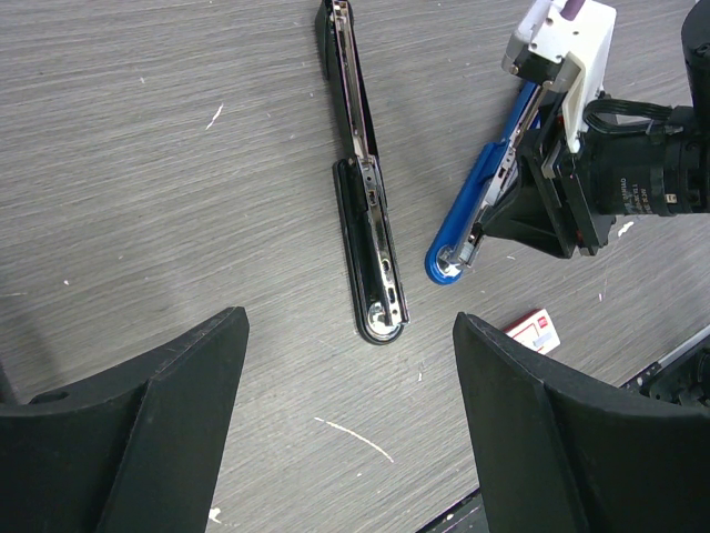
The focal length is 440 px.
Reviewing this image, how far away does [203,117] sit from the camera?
333 millimetres

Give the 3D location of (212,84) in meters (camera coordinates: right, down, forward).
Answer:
(-0.112, -0.143, 0.338)

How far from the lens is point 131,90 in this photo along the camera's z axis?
31.6 cm

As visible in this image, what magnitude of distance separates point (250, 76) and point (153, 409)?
32.8 centimetres

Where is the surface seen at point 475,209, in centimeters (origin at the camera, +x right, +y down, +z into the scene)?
(10.9, -5.3, 39.4)

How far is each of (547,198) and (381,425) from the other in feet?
0.715

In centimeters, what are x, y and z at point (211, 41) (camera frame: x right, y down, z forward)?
(-11.4, -17.9, 34.1)

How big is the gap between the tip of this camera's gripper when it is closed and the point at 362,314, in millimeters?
207

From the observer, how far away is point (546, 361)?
0.098 meters

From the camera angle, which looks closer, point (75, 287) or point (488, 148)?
point (75, 287)

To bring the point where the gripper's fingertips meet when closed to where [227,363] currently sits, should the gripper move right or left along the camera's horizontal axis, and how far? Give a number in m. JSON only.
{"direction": "left", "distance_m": 0.035}

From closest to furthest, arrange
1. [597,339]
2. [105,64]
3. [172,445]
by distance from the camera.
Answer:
[172,445] < [105,64] < [597,339]

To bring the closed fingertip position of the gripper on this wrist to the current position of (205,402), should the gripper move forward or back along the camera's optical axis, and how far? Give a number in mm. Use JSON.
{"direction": "back", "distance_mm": 40}

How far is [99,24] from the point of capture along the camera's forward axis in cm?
31.2

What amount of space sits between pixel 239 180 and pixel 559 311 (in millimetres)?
336

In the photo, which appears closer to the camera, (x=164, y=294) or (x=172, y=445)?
(x=172, y=445)

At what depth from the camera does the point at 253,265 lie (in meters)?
0.335

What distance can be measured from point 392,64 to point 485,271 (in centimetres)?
21.1

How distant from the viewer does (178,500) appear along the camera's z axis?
92mm

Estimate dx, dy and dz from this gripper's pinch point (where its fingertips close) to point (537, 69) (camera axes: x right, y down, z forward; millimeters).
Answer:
(100, -123, 81)

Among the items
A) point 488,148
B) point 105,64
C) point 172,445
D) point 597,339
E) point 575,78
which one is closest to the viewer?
point 172,445

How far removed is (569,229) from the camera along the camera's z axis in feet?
0.972

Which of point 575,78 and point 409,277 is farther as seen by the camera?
point 409,277

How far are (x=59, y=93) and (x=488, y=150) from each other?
357mm

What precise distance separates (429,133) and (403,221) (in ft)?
0.300

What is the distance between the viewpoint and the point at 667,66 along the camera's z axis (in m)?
0.554

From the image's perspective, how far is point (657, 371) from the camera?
0.486 m
